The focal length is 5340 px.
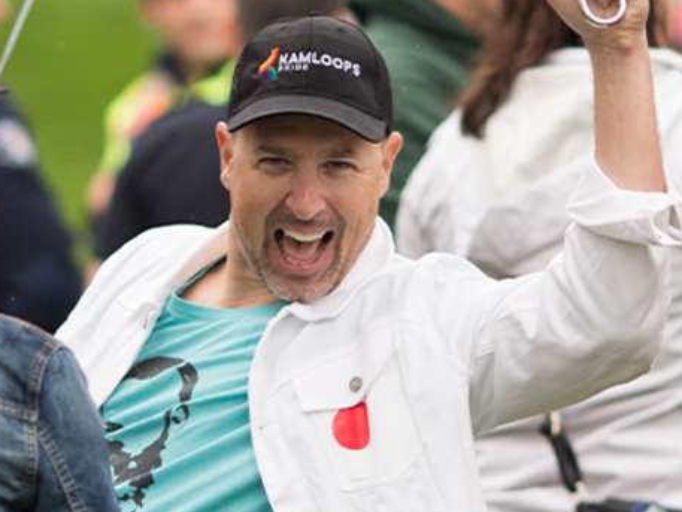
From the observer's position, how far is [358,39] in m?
7.60

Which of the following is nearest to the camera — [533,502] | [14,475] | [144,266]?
[14,475]

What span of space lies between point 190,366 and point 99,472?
997mm

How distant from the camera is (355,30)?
7.65 metres

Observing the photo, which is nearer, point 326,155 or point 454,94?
point 326,155

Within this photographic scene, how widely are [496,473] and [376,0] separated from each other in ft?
5.25

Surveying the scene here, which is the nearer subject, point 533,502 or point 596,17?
point 596,17

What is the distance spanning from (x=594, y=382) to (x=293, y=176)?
55 cm

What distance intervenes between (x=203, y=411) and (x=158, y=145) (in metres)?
3.37

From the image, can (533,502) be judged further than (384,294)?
Yes

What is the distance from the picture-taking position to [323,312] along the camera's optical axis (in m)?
7.55

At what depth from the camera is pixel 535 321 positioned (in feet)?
23.8

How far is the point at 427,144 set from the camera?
1096cm

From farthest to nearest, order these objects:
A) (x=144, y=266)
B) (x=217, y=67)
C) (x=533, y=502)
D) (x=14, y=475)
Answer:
(x=217, y=67)
(x=533, y=502)
(x=144, y=266)
(x=14, y=475)

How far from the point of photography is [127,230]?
11.2 m

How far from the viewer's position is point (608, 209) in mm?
7072

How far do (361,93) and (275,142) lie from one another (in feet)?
0.47

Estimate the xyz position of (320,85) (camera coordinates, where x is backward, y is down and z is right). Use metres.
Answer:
(-7.47, -0.24, -0.03)

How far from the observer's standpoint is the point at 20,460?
22.0ft

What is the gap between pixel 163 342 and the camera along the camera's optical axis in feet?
26.0

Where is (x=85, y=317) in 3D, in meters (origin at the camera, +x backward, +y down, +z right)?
(-8.06, 0.09, -0.39)

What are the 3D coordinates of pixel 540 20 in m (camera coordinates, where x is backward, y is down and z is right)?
(-9.99, -0.44, 0.37)

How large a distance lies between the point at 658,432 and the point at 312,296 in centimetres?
230
